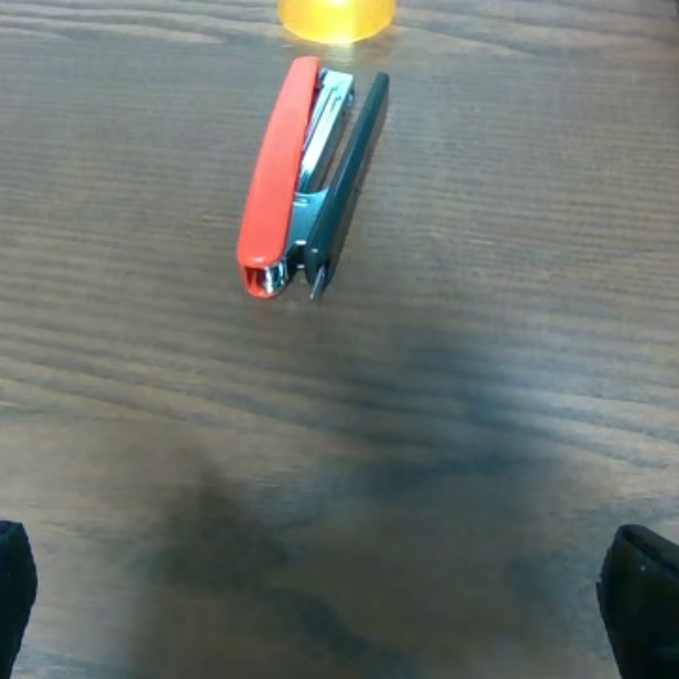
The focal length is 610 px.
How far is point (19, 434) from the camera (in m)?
0.191
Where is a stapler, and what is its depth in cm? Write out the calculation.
Position in the image: (297, 208)
Endpoints: (256, 165), (357, 197)
Span in the image = sqrt((357 - 256)^2 + (197 - 165)^2) = 106 px
True span: about 3.7 cm
Depth = focal length * true span / span in the image = 610 * 3.7 / 106 = 21.3 cm
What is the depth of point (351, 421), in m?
0.188
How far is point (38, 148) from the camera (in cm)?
24.9
